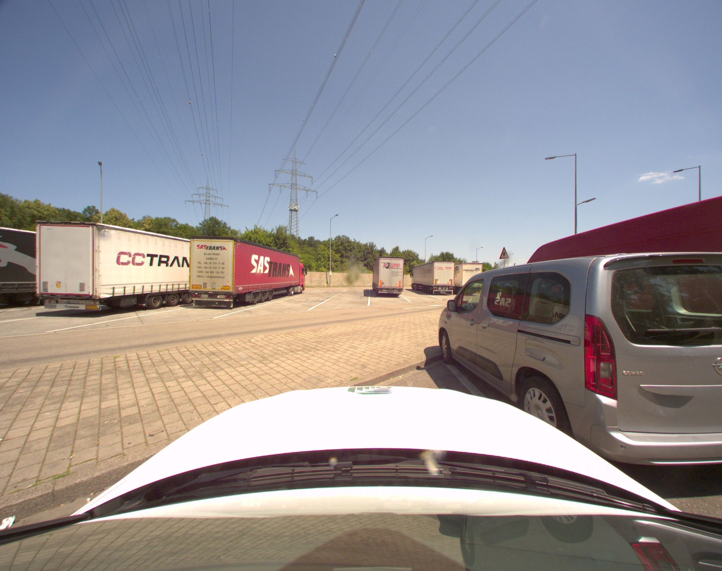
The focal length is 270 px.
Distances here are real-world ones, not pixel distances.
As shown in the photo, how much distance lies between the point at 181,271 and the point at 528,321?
62.3 ft

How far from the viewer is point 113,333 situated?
8493mm

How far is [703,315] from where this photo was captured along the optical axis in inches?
82.5

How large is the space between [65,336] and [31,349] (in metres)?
1.94

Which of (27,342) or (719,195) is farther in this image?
(27,342)

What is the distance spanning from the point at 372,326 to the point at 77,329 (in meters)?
10.2

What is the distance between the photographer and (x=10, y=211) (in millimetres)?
71399

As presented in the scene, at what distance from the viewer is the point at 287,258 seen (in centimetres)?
2431

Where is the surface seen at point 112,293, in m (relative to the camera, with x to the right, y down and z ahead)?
(-11.40, 0.44, 12.16)

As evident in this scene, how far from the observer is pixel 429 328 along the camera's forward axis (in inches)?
336

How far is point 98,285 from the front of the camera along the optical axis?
37.9 ft

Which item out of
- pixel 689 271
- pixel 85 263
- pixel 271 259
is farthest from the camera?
pixel 271 259

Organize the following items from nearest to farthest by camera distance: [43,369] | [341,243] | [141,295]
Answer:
[43,369], [141,295], [341,243]

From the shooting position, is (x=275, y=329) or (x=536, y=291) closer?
(x=536, y=291)

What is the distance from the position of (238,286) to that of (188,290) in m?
4.22

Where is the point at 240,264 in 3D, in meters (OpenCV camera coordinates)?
(-7.26, -1.10, 15.61)

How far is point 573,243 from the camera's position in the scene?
5517 mm

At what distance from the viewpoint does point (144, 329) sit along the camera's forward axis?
9.19 metres

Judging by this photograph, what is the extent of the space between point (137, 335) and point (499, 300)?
31.8 feet

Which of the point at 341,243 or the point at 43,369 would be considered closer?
the point at 43,369

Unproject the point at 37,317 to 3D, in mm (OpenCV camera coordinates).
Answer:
(-13988, 1426, 11510)

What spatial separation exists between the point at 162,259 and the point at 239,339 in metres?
12.1

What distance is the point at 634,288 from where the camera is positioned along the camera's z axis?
82.2 inches
